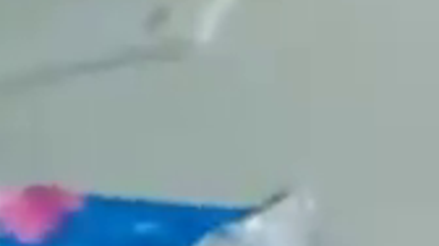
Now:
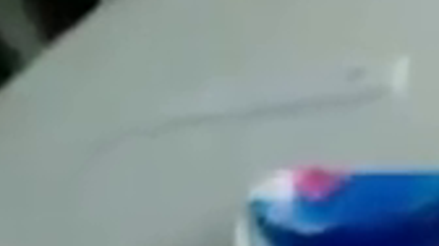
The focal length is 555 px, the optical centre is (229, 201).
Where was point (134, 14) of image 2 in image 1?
out of view
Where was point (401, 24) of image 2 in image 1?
out of view
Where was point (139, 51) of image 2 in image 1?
out of view
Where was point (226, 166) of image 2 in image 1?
out of view
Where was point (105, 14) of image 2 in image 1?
out of view
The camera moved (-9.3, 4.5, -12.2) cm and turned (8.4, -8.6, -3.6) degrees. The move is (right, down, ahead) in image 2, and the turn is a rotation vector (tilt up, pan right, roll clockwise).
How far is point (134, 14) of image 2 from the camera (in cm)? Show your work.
In image 1: out of view, so can't triangulate
Depth ≈ 95.4 cm
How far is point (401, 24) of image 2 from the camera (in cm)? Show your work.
In image 1: out of view, so can't triangulate
Depth ≈ 49.3 cm
